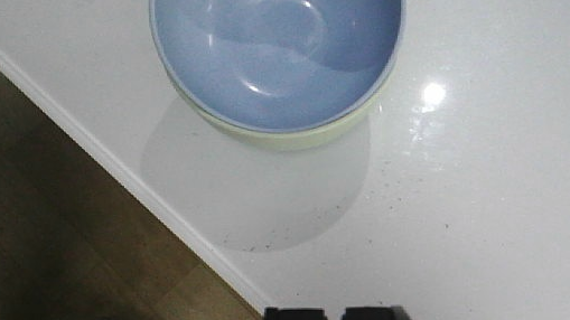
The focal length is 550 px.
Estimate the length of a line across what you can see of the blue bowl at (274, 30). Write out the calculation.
Real size ≈ 12.7 cm
Edge pixels: (156, 42), (395, 42)
Size in pixels = 395 − 156 = 239 px
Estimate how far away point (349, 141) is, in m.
0.352
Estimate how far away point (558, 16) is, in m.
0.388
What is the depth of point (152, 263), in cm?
112.8
